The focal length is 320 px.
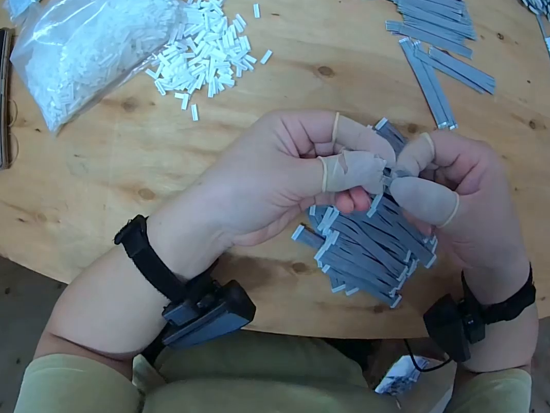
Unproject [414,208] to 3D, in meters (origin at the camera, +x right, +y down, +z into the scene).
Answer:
(0.078, 0.003, 0.165)

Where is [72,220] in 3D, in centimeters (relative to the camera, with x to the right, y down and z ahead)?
(-19.2, 2.0, 26.0)

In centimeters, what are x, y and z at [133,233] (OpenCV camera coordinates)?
(-9.2, 2.0, 19.5)

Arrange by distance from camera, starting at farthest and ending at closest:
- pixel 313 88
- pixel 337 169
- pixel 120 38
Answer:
pixel 313 88
pixel 120 38
pixel 337 169

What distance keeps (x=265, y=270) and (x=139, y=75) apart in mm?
202

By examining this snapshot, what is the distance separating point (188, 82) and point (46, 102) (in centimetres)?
13.0

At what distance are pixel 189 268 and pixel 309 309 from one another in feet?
0.407

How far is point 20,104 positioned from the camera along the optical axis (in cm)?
23.7

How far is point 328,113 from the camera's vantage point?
0.181 metres

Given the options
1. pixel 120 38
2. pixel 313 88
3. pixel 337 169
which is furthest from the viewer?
pixel 313 88

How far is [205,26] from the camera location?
0.226 metres

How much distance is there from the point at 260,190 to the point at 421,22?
8.92 inches

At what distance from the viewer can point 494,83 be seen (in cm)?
25.0

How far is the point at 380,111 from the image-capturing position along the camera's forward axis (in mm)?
251

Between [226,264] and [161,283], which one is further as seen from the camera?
[226,264]

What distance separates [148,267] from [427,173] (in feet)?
0.651

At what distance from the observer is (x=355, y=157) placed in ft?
0.572

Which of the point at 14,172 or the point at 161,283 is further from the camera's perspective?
the point at 14,172

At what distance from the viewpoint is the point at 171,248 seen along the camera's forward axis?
0.194m

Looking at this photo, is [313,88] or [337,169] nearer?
[337,169]

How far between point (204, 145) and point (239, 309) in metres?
0.134

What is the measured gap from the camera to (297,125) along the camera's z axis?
184 millimetres

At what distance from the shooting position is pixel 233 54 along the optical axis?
236mm
